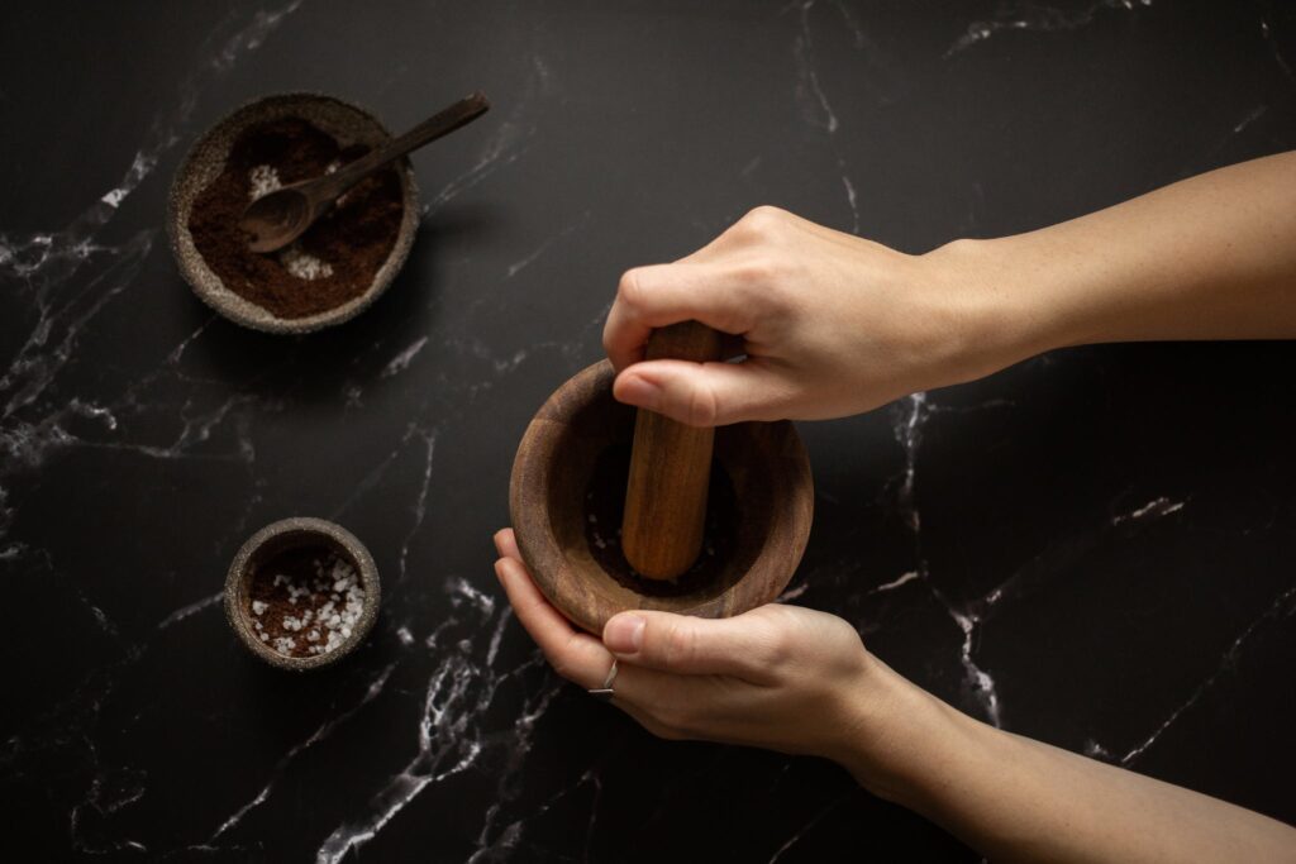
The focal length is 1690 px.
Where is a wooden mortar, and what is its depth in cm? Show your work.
Pixel: (567, 518)
Edges: (509, 488), (808, 533)
Apparent span = √((808 − 509)² + (533 − 488)²) = 302 px
Actual span ≈ 11.8 cm
Depth = focal length × actual span / apparent span = 1690 × 11.8 / 302 = 66.0 cm
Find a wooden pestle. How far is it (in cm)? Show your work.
Pixel: (667, 469)
Edges: (657, 578), (686, 321)
Apparent span = √((686 − 657)² + (578 − 321)²) = 259 px
Actual span ≈ 9.9 cm
Depth = focal length × actual span / apparent span = 1690 × 9.9 / 259 = 64.6 cm
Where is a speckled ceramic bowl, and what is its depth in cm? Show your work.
Pixel: (215, 163)
Edges: (198, 292), (366, 111)
Apparent span = √((366 − 198)² + (292 − 111)²) = 247 px
Actual span ≈ 10.6 cm
Depth = focal length × actual span / apparent span = 1690 × 10.6 / 247 = 72.5 cm
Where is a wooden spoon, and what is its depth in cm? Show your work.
Pixel: (327, 190)
Edges: (249, 233), (485, 96)
Apparent span = √((485 − 249)² + (233 − 96)²) = 273 px
Actual span ≈ 11.7 cm
Depth = focal length × actual span / apparent span = 1690 × 11.7 / 273 = 72.4 cm
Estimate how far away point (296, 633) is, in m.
0.707
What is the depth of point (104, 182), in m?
0.751
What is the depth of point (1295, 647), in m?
0.726
